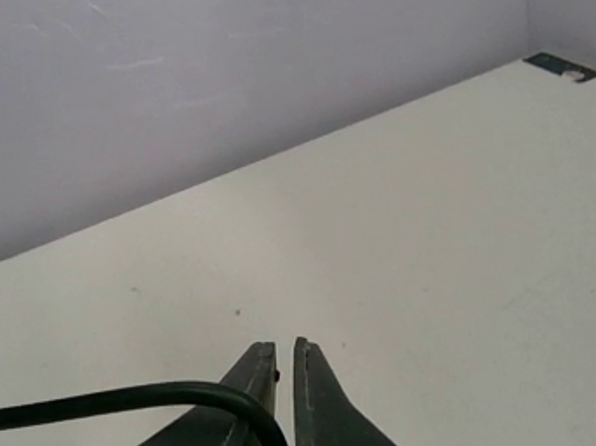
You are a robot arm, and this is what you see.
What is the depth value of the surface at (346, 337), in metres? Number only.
0.498
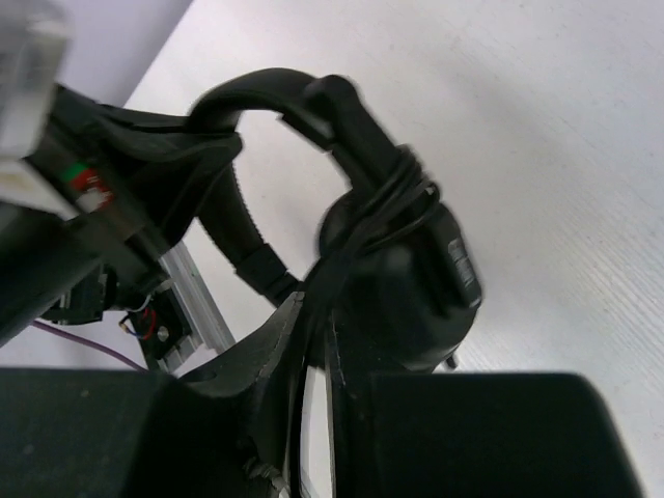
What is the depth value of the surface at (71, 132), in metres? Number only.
0.133
